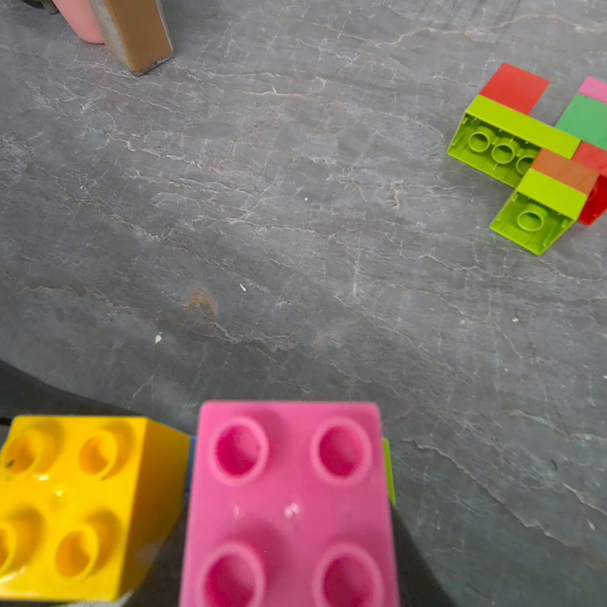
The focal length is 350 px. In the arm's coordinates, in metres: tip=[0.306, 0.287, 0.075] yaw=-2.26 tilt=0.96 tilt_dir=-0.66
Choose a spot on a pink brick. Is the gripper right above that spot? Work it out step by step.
Pink brick: at (290, 539)
Spot straight below the gripper: (288, 491)
Error right in the image ≈ 0.002 m
Error up in the image ≈ -0.006 m
Image right, in the arm's axes = (cos(yaw), sin(yaw)) = (cos(-2.26), sin(-2.26)) = (-0.636, -0.772)
Image up, in the arm's axes = (-sin(yaw), cos(yaw)) = (0.772, -0.636)
Move = error right × image right + error up × image up = 0.002 × (-0.636, -0.772) + (-0.006) × (0.772, -0.636) = (-0.006, 0.002) m
Target = tip + move = (0.306, 0.287) + (-0.006, 0.002) = (0.300, 0.289) m
Distance to move = √((-0.006)² + 0.002²) = 0.006 m
Lined up (within 0.02 m)? 0.006 < 0.02, so yes
